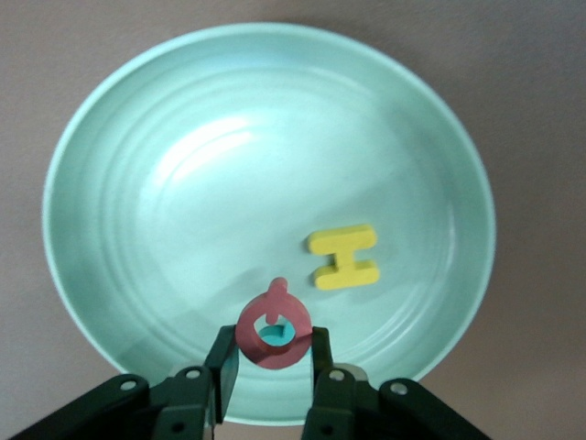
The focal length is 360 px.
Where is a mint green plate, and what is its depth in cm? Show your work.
Pixel: (109, 137)
Edge pixels: (43, 201), (494, 207)
Size in the image = √((494 - 43)² + (207 - 201)²) = 451 px
Real size ≈ 18.6 cm
Depth = focal length × real size / size in the image = 360 × 18.6 / 451 = 14.8 cm
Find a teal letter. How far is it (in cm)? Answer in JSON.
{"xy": [273, 335], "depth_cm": 15.1}
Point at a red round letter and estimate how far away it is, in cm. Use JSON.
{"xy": [250, 330], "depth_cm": 14.3}
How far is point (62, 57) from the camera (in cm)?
15.1
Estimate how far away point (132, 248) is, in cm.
18.1
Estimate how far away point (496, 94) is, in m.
0.156
